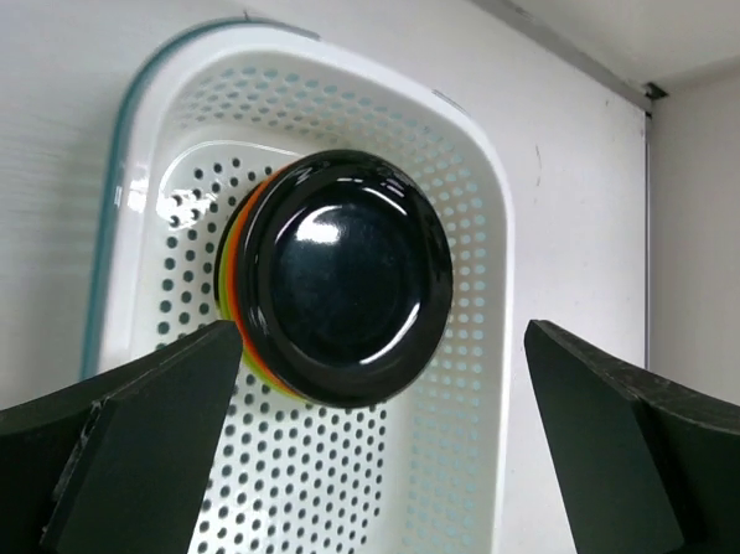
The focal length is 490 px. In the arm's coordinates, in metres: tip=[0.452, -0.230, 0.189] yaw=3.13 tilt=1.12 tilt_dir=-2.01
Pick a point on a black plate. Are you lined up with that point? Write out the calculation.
Black plate: pixel (342, 269)
Where the gripper would land, going straight down: (195, 321)
Error right in the image ≈ 0.069 m
Error up in the image ≈ 0.030 m
Image right, in the arm's axes = (cos(yaw), sin(yaw)) = (cos(3.13), sin(3.13)) = (-1.000, 0.012)
Image up, in the arm's axes = (-sin(yaw), cos(yaw)) = (-0.012, -1.000)
Move = error right × image right + error up × image up = 0.069 × (-1.000, 0.012) + 0.030 × (-0.012, -1.000) = (-0.069, -0.029) m
New position = tip + move = (0.452, -0.230) + (-0.069, -0.029) = (0.383, -0.259) m
Length of the move = √((-0.069)² + (-0.029)²) = 0.075 m
Lined up (within 0.02 m)? 0.075 ≥ 0.02, so no
